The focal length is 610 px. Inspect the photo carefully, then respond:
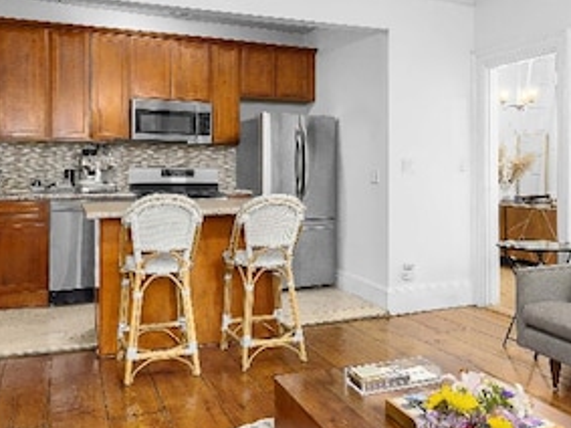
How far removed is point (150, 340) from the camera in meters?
4.19

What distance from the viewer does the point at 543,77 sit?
8.07 m

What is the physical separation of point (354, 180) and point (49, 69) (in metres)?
3.03

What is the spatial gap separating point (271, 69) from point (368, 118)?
1.48m

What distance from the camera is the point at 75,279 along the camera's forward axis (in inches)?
219

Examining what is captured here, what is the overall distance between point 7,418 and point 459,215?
12.6 ft

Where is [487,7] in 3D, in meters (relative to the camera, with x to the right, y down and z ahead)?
(1.80, -1.84, 5.14)

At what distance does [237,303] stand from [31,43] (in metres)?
3.19

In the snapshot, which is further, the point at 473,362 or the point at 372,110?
the point at 372,110

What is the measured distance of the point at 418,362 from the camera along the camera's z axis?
105 inches

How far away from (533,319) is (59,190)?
4.47 meters

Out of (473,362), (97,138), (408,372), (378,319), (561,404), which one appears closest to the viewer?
(408,372)

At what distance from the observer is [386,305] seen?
521cm

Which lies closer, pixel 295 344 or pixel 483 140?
pixel 295 344

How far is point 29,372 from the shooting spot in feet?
12.7

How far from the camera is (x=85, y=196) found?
222 inches

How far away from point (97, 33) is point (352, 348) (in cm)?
383

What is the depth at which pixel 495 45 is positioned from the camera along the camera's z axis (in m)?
5.05

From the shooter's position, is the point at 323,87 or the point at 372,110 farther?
the point at 323,87

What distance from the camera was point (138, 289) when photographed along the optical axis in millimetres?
3642

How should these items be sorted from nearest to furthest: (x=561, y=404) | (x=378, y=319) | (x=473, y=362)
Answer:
(x=561, y=404) < (x=473, y=362) < (x=378, y=319)

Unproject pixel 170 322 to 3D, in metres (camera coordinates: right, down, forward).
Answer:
(-0.74, 0.70, 4.14)

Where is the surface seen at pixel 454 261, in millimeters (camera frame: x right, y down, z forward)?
(1554, 420, 5426)
